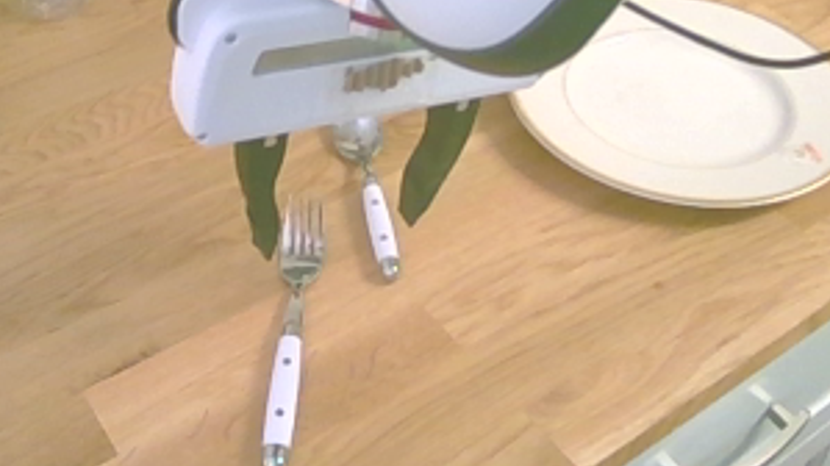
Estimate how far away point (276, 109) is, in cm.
52.2
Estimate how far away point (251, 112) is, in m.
0.516
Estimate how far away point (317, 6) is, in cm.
49.4
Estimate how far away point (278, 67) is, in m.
0.507
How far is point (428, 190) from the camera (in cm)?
61.6
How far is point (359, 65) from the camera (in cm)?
52.5
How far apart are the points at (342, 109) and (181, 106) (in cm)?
8.0
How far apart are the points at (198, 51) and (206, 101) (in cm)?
2.6
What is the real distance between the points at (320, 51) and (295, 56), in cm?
1.2
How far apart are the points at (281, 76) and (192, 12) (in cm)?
5.3
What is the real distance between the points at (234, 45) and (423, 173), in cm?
16.8
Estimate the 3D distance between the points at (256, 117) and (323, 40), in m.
0.049
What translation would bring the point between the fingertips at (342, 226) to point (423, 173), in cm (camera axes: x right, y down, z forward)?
4.5, -3.1, -1.4
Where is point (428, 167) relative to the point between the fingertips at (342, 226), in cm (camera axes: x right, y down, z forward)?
4.7, -3.5, -2.0
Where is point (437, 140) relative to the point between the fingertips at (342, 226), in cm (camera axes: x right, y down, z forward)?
5.1, -5.1, -3.1
